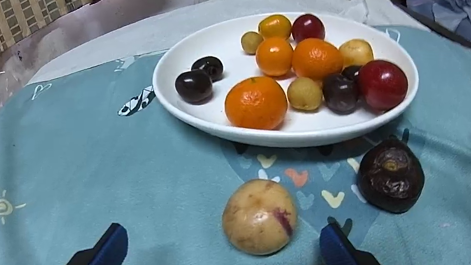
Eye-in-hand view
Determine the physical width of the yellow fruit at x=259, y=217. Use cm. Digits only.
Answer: 3.7
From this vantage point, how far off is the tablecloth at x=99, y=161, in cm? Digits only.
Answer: 20.7
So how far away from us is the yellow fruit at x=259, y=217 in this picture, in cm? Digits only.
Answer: 11.7
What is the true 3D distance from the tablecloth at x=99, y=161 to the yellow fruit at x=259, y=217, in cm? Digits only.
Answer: 15.7
